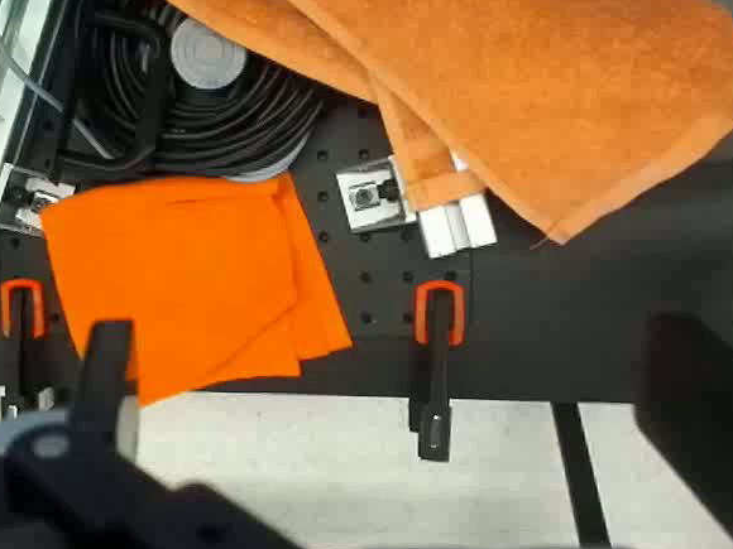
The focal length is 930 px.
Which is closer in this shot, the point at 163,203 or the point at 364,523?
the point at 163,203

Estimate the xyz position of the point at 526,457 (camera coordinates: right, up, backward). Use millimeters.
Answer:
(219, -257, -1357)

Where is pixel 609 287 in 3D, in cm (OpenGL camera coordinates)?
(14.1, -0.7, -57.5)

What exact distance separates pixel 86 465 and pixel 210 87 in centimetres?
45.3

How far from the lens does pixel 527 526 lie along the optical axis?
135.9cm

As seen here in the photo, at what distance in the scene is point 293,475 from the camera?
1.373 metres

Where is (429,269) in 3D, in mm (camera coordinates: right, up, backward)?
(36, 3, -571)

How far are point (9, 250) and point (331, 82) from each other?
0.242 meters

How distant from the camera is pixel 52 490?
102mm

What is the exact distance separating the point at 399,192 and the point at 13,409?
11.00 inches

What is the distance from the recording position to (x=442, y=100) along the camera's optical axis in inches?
19.06

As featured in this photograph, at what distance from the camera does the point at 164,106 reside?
21.35 inches

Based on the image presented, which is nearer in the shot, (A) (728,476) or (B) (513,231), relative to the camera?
(A) (728,476)

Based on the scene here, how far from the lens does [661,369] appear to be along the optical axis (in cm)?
16.4

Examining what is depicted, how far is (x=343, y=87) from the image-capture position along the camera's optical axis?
0.503m

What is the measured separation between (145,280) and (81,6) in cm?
17.1

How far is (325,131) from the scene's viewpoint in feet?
1.850

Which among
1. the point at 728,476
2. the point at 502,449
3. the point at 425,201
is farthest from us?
the point at 502,449

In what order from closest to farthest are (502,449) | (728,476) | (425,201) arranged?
(728,476) → (425,201) → (502,449)

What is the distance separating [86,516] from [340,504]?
130.9 centimetres

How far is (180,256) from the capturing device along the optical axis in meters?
0.555

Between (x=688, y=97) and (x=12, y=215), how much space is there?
388 millimetres
